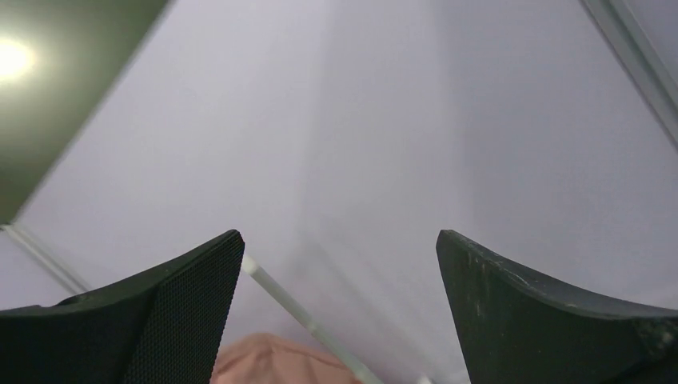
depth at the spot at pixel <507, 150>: 55.8 centimetres
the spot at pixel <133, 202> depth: 75.0 centimetres
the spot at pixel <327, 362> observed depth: 67.7 centimetres
